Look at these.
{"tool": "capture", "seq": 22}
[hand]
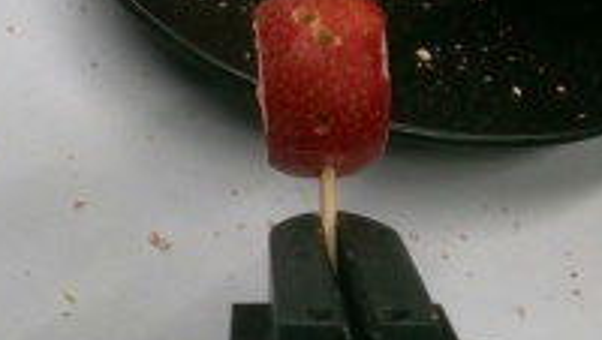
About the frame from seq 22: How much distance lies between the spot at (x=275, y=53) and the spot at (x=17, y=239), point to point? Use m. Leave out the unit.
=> 0.087
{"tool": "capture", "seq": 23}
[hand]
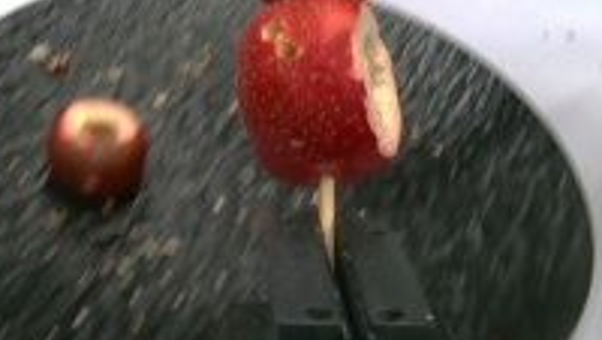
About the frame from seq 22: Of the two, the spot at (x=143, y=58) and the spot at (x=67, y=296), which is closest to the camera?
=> spot at (x=67, y=296)
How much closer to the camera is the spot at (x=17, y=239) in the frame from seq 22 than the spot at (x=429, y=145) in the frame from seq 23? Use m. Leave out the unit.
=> 0.092
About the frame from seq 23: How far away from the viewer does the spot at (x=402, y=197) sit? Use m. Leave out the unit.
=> 0.219
